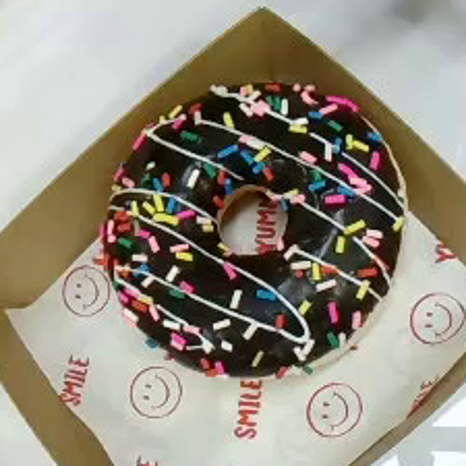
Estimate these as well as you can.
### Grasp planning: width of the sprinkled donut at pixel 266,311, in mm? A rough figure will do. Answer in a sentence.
The sprinkled donut at pixel 266,311 is roughly 91 mm across.

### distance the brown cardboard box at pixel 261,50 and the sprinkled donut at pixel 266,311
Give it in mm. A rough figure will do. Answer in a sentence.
A straight line from the brown cardboard box at pixel 261,50 to the sprinkled donut at pixel 266,311 would be 96 mm long.

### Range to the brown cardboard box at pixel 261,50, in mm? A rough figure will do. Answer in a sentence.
The brown cardboard box at pixel 261,50 is at a depth of 243 mm.

